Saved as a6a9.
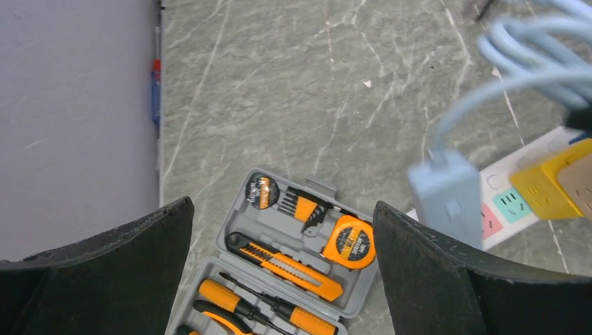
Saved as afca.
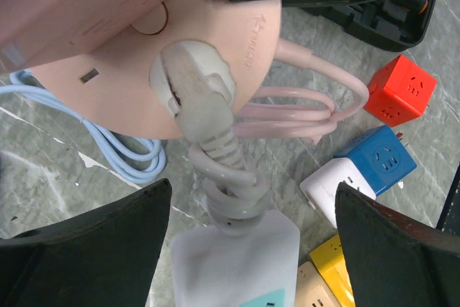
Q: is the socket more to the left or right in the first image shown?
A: right
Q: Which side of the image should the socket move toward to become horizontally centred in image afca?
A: left
